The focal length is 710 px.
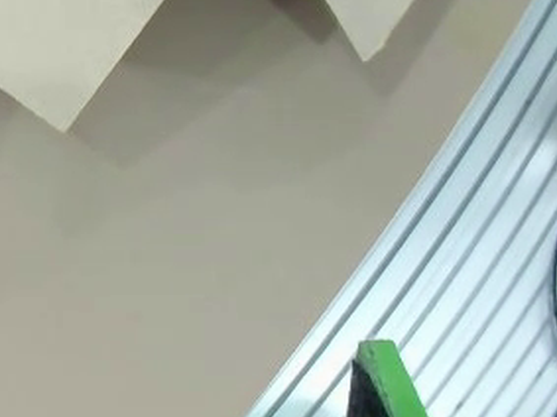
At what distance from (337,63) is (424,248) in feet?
0.798

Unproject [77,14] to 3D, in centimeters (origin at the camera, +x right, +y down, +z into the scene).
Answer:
(-8.8, -8.7, 30.2)

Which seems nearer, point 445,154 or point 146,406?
point 146,406

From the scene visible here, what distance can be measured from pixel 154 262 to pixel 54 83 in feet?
0.406

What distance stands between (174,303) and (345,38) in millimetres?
184

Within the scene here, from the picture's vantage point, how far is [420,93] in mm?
433

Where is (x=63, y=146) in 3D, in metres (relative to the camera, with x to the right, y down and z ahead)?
(-0.115, -0.033, 0.373)

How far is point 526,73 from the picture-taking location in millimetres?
630

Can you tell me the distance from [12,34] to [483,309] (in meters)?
0.481

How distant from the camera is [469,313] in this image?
0.627 metres

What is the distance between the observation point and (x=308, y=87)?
0.411 meters

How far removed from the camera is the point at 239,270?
1.341 feet

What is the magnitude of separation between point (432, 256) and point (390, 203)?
19.4 cm

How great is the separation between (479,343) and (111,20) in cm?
46.7

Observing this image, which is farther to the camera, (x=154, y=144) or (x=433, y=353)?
(x=433, y=353)

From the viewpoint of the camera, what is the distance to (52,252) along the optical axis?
0.376m

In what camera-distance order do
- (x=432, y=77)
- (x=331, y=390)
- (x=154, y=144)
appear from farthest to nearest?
(x=331, y=390), (x=432, y=77), (x=154, y=144)

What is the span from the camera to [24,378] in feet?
1.241

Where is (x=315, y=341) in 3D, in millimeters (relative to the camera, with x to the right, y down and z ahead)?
(33, 109, 585)

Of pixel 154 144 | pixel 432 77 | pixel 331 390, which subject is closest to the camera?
pixel 154 144

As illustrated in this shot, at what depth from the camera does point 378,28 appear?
37.1 cm

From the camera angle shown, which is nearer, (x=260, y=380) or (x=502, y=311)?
(x=260, y=380)

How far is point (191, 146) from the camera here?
0.394m
